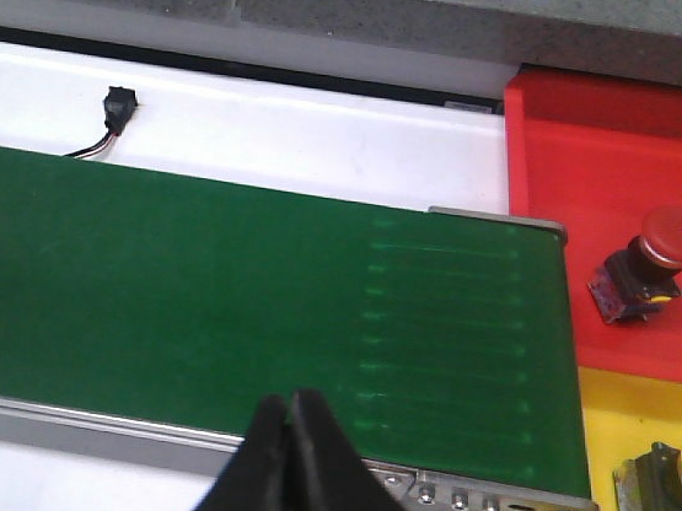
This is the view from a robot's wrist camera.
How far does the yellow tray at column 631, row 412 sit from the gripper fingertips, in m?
Close to 0.312 meters.
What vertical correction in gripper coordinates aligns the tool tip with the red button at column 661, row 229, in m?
You'd move 0.023 meters down.
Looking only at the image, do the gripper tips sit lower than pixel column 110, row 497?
No.
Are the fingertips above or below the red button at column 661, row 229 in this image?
The fingertips appear below the red button at column 661, row 229 in the image.
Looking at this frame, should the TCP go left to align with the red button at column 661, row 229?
no
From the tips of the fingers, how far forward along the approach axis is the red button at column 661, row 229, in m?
Still 0.229 meters.
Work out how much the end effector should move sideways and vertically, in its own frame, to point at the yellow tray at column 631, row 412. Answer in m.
Shift 0.196 meters right and 0.127 meters down.
